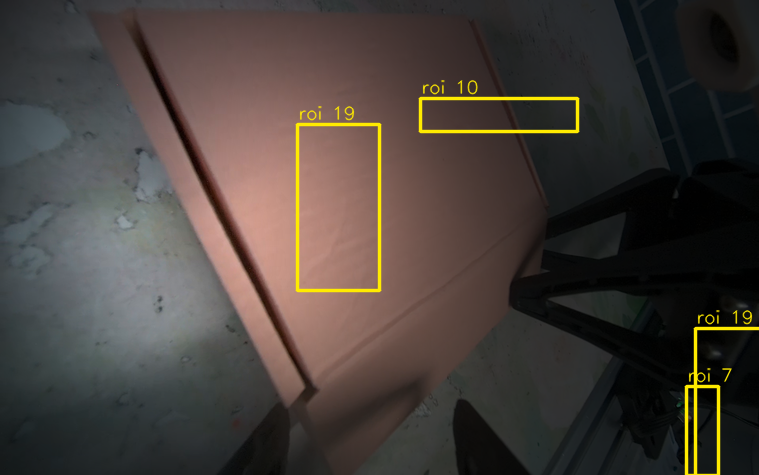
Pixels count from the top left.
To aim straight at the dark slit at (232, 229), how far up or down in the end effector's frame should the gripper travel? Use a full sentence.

Seen from the wrist camera, the dark slit at (232, 229) sits off the gripper axis vertically, at 6.2cm up.

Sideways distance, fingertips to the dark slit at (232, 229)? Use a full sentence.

The sideways correction needed to align the end effector with the dark slit at (232, 229) is 3.6cm to the left.

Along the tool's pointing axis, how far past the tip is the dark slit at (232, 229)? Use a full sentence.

Looking down the gripper's axis, the fingertips are behind the dark slit at (232, 229) by 0.8cm.

